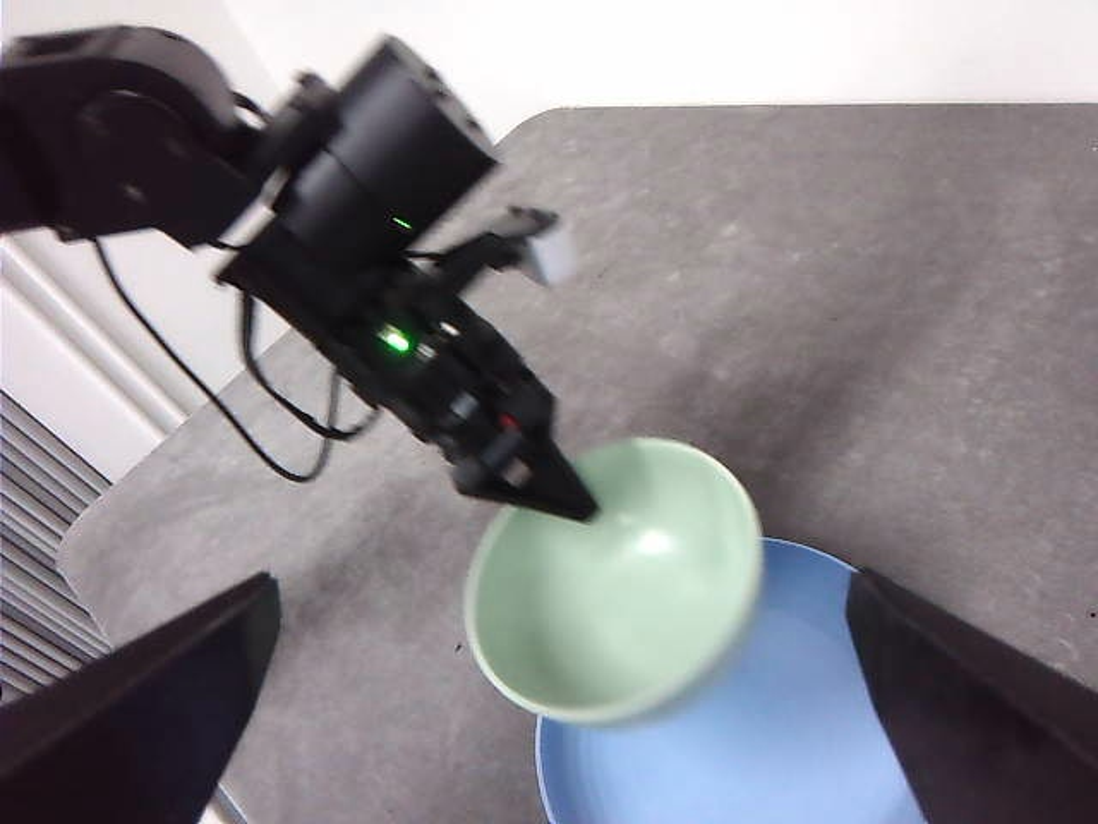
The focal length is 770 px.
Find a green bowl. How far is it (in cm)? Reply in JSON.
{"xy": [596, 618], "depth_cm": 38.6}
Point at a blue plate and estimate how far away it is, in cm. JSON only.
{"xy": [779, 742], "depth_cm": 38.0}
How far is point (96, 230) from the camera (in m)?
0.286
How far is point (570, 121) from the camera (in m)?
0.972
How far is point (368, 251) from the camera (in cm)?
30.1
